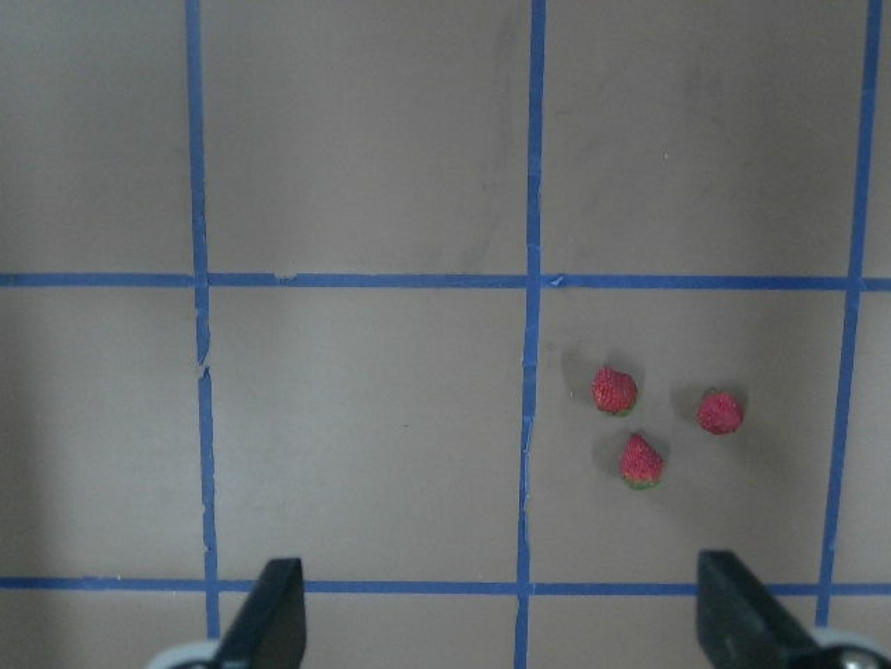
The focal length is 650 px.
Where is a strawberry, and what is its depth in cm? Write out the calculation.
Location: (642, 466)
Edges: (625, 450), (657, 483)
Span in pixels = √((657 - 625)² + (483 - 450)²) = 46 px
True span ≈ 3.2 cm
Distance = focal length × true span / span in pixels = 650 × 3.2 / 46 = 45.2 cm
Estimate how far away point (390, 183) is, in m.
0.47
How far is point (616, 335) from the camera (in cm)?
48.0
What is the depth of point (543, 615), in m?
0.51
